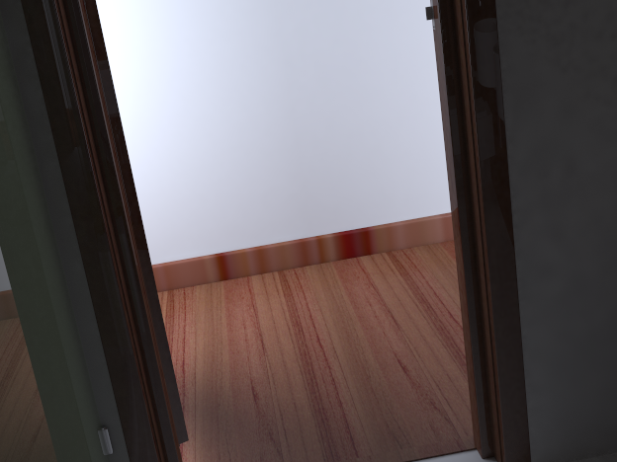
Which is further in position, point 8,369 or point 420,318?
point 420,318

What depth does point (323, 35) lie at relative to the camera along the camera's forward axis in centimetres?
321

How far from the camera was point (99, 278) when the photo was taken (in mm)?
1730

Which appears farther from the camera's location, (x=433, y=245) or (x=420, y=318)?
(x=433, y=245)

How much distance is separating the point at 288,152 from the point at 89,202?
1694mm

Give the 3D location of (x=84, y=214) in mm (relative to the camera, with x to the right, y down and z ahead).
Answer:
(-433, -32, 1689)

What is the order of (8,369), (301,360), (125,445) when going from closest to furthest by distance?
(8,369), (125,445), (301,360)

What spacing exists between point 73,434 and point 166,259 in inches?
72.9

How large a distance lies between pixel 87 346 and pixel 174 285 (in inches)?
64.2

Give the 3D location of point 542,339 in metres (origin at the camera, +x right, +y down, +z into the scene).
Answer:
(0.50, 0.23, 1.89)

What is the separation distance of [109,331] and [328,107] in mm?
1736

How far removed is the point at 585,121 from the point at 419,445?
875mm

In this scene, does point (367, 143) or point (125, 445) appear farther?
point (367, 143)

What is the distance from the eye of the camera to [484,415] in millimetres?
2015

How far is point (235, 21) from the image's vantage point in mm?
3160

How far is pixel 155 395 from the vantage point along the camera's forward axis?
1900 millimetres

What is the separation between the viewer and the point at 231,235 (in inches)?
134

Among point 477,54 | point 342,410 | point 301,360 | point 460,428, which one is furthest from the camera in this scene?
point 301,360

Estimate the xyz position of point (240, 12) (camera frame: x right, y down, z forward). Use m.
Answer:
(-0.24, -0.79, 3.15)

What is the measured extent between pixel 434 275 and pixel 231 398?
99cm

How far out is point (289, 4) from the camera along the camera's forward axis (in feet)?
10.4

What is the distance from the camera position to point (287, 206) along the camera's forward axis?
338 cm

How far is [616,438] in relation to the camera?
1.99 meters
